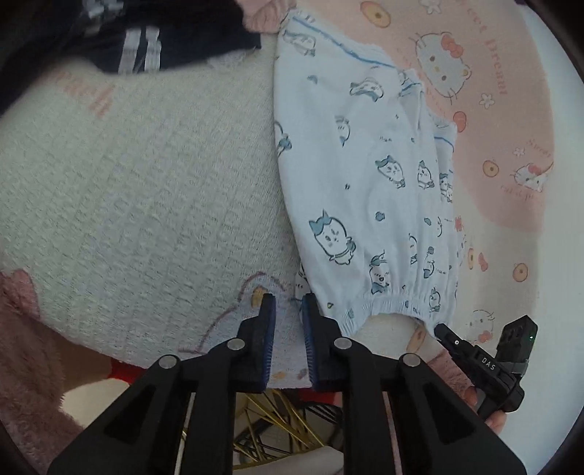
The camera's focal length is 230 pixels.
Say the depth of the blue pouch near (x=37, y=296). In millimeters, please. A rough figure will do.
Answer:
I don't see the blue pouch anywhere in the frame.
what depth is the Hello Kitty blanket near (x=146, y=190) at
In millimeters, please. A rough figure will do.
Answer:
102mm
